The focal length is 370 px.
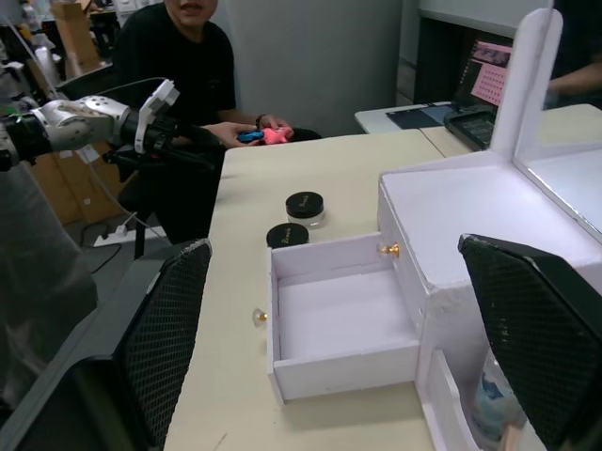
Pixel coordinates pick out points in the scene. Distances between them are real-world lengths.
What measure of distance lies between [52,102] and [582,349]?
0.601 m

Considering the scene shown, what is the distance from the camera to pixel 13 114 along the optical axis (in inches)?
18.04

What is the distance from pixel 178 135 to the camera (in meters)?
0.552

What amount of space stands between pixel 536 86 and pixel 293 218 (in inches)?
12.14

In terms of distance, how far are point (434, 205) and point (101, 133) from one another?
451 millimetres

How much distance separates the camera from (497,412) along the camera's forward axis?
231 mm

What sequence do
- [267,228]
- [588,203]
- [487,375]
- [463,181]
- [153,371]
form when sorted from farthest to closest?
[267,228], [463,181], [588,203], [487,375], [153,371]

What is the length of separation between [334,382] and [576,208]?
0.227 meters

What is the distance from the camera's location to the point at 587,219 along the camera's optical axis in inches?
10.20

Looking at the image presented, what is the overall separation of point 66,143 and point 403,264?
455 mm

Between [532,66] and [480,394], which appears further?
[532,66]

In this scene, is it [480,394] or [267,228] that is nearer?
[480,394]

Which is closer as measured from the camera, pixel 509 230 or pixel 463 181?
pixel 509 230

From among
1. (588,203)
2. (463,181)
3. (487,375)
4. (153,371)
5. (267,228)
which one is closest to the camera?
(153,371)

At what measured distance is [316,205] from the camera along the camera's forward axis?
1.664 feet

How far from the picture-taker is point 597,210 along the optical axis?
26.6 centimetres

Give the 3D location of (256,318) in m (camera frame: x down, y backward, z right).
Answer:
(0.091, -0.344, -0.042)

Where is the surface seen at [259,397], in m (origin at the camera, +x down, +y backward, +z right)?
(0.150, -0.312, -0.036)

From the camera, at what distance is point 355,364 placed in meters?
0.282

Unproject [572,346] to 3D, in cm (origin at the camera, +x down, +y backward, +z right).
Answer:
(2.2, -6.3, 4.7)

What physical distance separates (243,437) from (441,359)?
0.539ft

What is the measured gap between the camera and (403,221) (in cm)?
29.9

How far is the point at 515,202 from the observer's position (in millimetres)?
305
